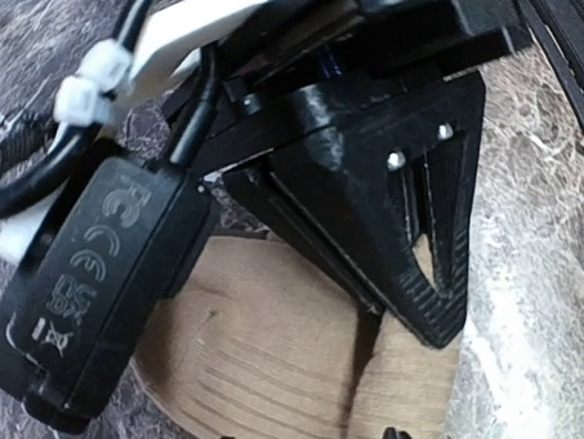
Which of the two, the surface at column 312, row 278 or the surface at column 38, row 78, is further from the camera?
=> surface at column 38, row 78
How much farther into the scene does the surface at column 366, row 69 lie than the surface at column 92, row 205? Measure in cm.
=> 2.3
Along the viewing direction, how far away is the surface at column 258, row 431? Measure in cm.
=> 13.2
